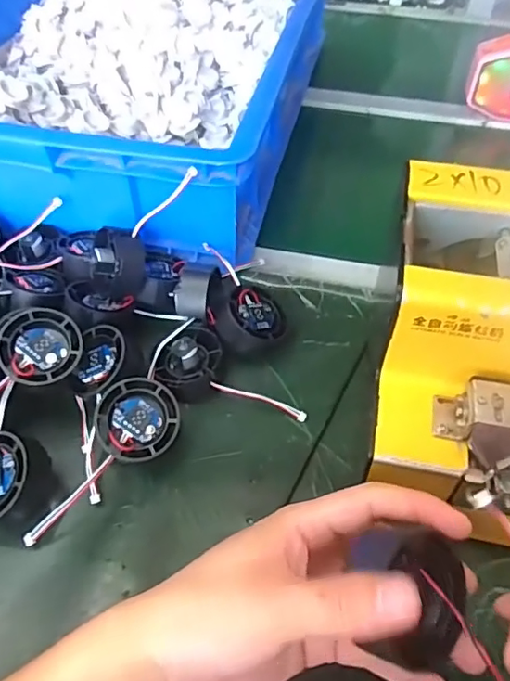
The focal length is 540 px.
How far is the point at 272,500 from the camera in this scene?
13.59 inches

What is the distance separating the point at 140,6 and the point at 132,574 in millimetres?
608

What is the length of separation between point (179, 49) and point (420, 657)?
615mm

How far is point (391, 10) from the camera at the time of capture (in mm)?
928

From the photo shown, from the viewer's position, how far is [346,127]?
1197mm

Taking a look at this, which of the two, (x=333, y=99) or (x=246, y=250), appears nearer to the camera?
(x=246, y=250)

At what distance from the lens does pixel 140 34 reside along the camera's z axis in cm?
61.1

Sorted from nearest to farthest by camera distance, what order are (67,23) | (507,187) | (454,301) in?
1. (454,301)
2. (507,187)
3. (67,23)

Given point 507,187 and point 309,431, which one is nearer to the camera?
point 507,187

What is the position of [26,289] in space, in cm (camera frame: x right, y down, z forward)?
(-17.8, -4.0, 41.9)

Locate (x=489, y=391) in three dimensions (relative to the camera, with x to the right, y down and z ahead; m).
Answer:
(0.120, 0.026, 0.275)

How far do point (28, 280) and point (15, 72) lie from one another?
41.3 cm

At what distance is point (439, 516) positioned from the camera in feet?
0.764

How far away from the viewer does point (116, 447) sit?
0.339 m

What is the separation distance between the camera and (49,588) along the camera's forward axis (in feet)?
1.023

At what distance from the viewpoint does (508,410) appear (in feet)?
0.879

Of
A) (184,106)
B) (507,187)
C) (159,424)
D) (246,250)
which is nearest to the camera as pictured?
(507,187)

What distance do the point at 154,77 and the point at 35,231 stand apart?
0.258m

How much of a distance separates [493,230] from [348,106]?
0.470 m

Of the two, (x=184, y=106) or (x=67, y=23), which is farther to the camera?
(x=67, y=23)

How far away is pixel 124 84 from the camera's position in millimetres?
611

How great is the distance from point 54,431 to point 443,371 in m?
0.256

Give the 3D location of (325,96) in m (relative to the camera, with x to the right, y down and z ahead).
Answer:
(0.096, -0.331, 0.718)
